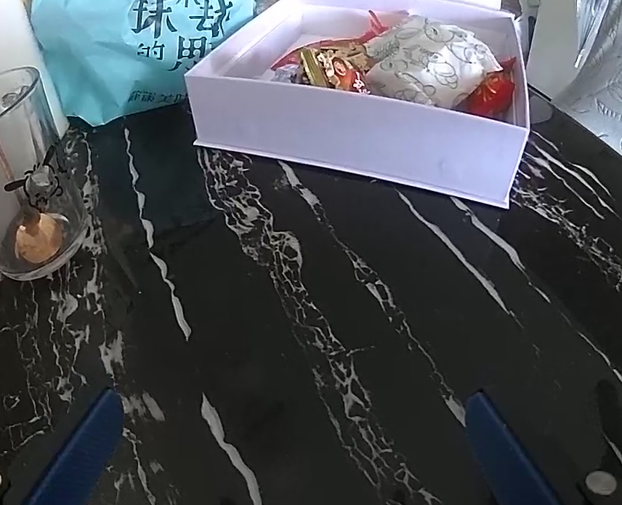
**how far away is the surface at (538,338) from the surface at (308,153)
Use millimeters.**
183

**Am I right that the surface at (304,280) is closer to the camera than the surface at (293,176), or not? Write 1 for yes and 0 for no.**
1

**I'm checking: the surface at (492,35) further than 610 mm from the camera? Write 1 for yes and 0 for no.**
0

**What's the camera's distance to the surface at (416,322), in millimeters?**
218

